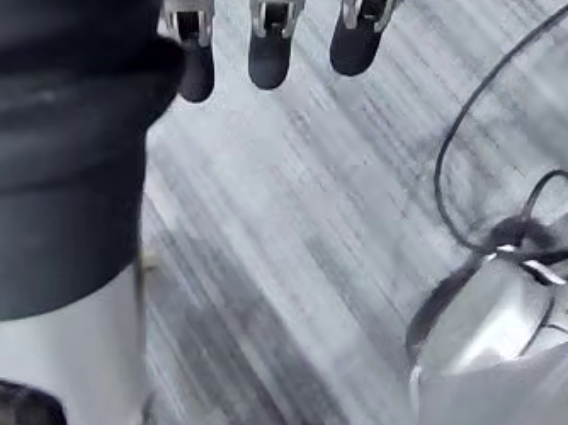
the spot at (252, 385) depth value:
62 cm
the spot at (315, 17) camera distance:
62 cm
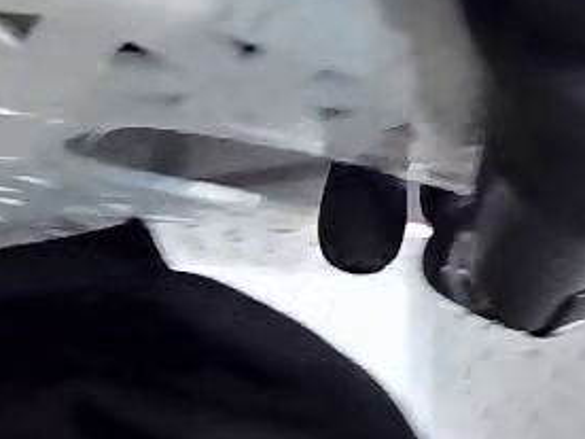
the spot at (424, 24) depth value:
6 cm
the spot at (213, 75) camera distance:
7 cm
